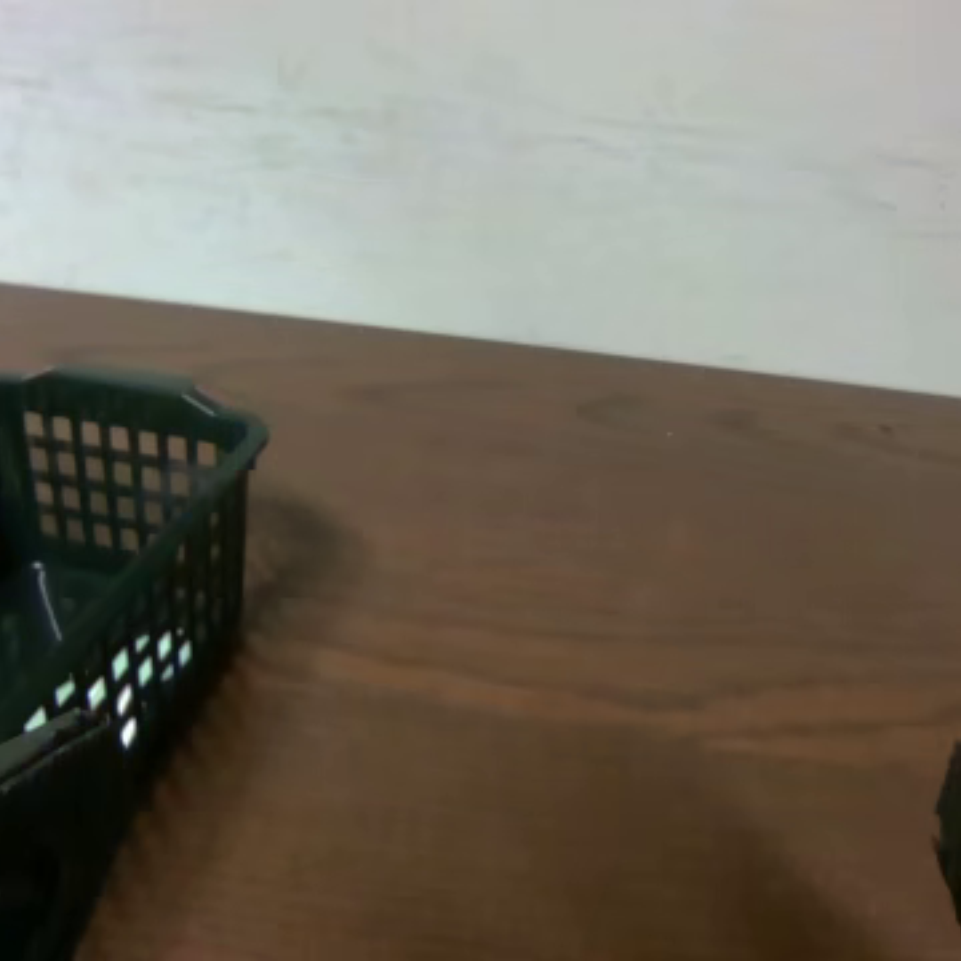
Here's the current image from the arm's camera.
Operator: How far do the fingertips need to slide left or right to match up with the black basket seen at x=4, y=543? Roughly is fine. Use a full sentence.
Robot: The off-center distance of the black basket seen at x=4, y=543 from the gripper centerline is 21 cm to the left.
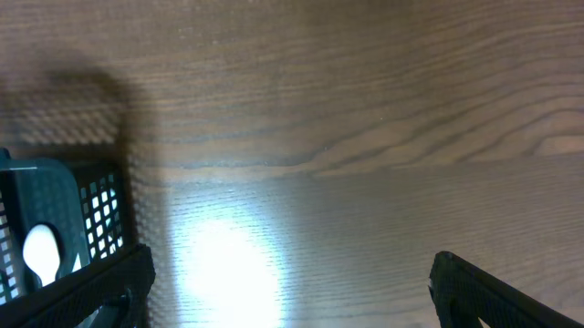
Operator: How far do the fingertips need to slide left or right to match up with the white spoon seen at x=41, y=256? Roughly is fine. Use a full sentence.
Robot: The off-center distance of the white spoon seen at x=41, y=256 from the gripper centerline is 25 cm to the left.
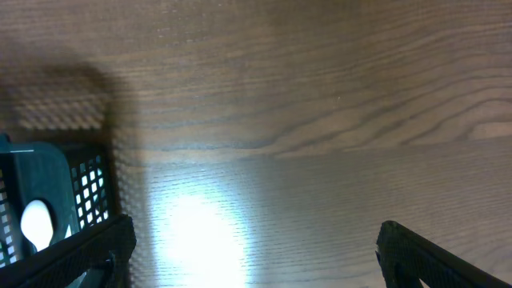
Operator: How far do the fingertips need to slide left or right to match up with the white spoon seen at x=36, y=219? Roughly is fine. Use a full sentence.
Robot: The off-center distance of the white spoon seen at x=36, y=219 from the gripper centerline is 25 cm to the left.
